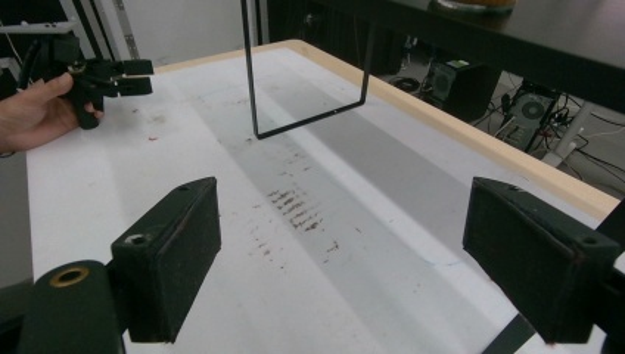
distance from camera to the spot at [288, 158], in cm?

Approx. 42.2 centimetres

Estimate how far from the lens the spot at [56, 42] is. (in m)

Approx. 0.396 metres

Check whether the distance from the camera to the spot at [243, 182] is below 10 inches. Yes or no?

No

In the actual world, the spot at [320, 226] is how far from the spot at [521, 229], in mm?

Approx. 267 millimetres

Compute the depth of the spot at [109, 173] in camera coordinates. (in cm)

Approx. 39.4 centimetres

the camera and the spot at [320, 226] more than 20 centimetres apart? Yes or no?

Yes

